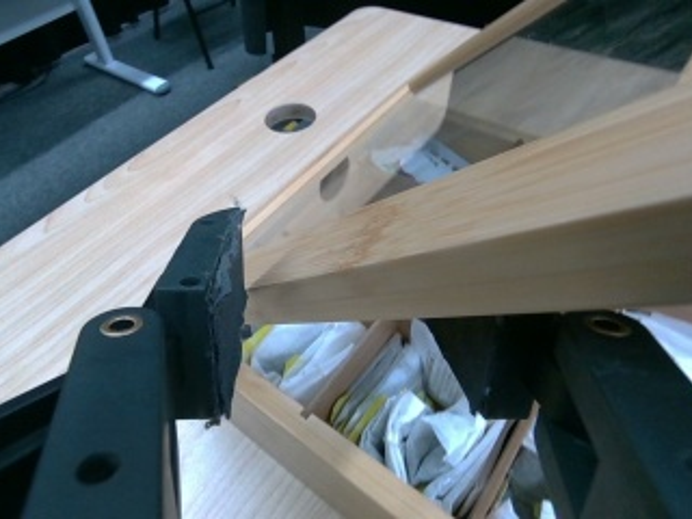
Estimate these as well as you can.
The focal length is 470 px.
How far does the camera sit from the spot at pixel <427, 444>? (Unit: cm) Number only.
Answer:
19.1
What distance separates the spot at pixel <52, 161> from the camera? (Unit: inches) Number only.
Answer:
57.7
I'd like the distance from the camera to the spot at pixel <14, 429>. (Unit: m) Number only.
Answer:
0.061
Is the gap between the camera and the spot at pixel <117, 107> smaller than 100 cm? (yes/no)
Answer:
no
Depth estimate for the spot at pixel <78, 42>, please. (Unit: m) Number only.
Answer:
1.933
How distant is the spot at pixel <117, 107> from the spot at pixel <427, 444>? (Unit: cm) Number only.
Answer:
183.0
